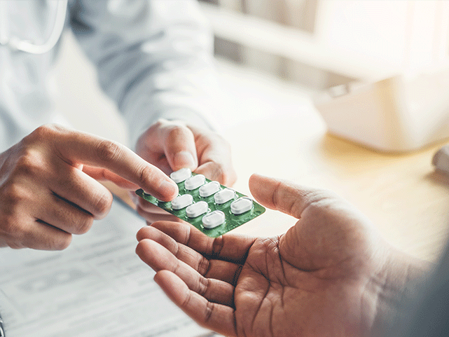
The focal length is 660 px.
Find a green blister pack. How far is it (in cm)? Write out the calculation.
Position in the image: (207, 203)
Edge pixels: (139, 189), (262, 213)
Apparent size = sqrt((262 - 139)**2 + (213 - 189)**2) = 125 px
Actual size ~ 8.5 cm
Depth = focal length * actual size / apparent size = 660 * 8.5 / 125 = 44.9 cm
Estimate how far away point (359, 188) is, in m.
0.554
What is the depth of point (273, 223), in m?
0.476
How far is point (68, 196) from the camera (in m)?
0.450
